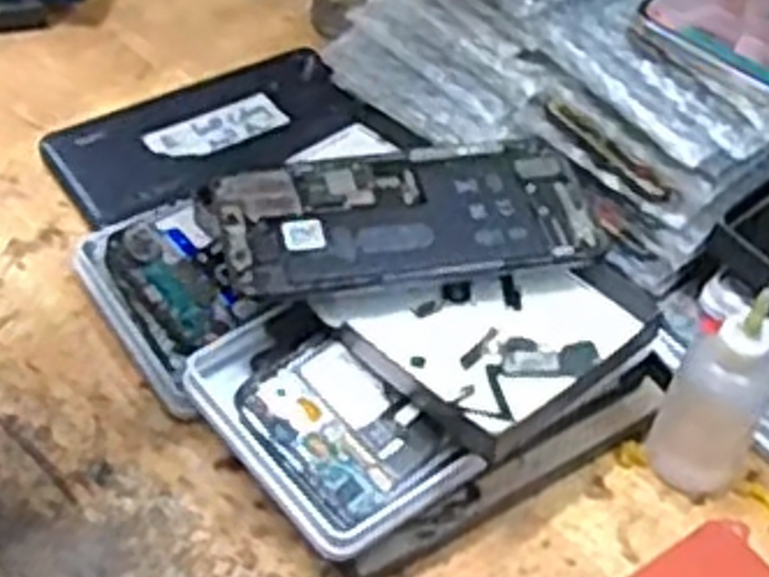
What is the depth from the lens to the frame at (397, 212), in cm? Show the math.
Edges: (214, 243), (586, 202)
True size parallel to the image plane ≈ 15.9 cm
Size in pixels = √((586 - 214)² + (243 - 202)²) = 374 px
Focal length ≈ 1310 px
Distance from the camera = focal length × true size / size in pixels = 1310 × 15.9 / 374 = 55.7 cm
